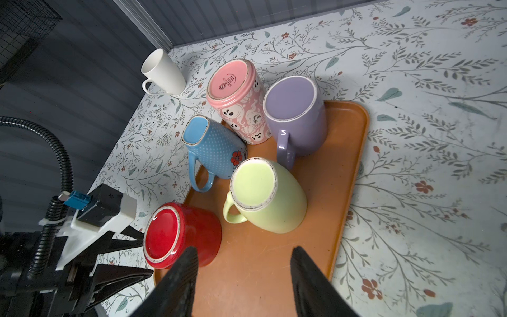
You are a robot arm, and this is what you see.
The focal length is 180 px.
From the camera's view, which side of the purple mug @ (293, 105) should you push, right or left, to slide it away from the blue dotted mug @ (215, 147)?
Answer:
left
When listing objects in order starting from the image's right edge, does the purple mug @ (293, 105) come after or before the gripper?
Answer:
before
